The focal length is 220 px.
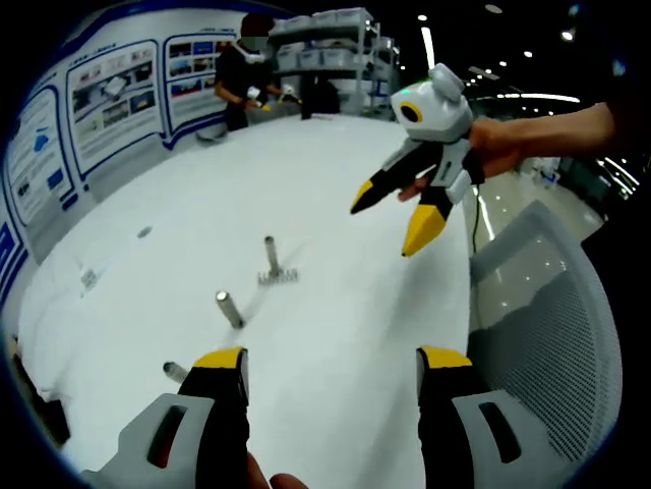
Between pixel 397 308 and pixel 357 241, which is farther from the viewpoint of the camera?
pixel 357 241

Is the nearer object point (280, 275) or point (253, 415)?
point (253, 415)

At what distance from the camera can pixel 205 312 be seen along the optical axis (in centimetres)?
22.8

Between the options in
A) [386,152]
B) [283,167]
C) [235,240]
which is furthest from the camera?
[386,152]

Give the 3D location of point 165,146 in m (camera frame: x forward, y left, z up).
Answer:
(1.487, 1.608, 1.016)

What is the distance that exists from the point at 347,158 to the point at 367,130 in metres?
0.539

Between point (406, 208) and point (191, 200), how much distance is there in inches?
19.16

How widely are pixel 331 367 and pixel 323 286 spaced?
10.3 centimetres

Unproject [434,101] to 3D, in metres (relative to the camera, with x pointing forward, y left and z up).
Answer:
(0.151, -0.100, 0.140)

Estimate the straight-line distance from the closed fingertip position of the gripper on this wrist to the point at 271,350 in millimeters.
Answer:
116

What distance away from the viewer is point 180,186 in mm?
496

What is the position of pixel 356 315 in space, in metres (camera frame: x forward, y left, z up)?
(0.238, -0.031, -0.075)

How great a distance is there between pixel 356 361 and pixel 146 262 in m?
0.369

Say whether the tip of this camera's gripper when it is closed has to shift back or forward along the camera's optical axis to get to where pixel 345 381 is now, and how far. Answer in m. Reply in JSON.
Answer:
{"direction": "forward", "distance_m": 0.065}

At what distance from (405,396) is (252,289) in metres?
0.215

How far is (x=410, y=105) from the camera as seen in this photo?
0.549 feet

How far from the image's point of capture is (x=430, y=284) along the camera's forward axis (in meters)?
0.270

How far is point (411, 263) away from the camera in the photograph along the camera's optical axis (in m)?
0.300

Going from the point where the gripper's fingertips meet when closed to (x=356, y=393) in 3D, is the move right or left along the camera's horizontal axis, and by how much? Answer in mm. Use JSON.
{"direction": "right", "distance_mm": 23}

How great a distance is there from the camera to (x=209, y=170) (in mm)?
570

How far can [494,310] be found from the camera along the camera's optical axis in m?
0.230

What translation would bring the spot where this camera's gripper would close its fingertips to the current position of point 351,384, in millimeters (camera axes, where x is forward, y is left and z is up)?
(63, -18, -71)

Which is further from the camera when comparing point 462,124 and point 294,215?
point 294,215

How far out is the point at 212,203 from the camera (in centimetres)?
41.8

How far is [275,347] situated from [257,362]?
2.5 cm

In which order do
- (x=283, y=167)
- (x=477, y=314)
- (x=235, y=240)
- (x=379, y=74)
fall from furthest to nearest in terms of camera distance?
(x=379, y=74) → (x=283, y=167) → (x=235, y=240) → (x=477, y=314)

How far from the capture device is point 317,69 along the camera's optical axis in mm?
1746
